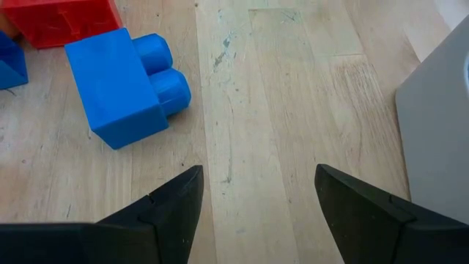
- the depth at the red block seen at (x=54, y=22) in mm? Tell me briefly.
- Maybe 163 mm.
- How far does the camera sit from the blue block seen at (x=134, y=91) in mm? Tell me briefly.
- Roughly 133 mm.
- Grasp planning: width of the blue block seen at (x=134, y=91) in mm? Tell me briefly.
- Looks like 55 mm.
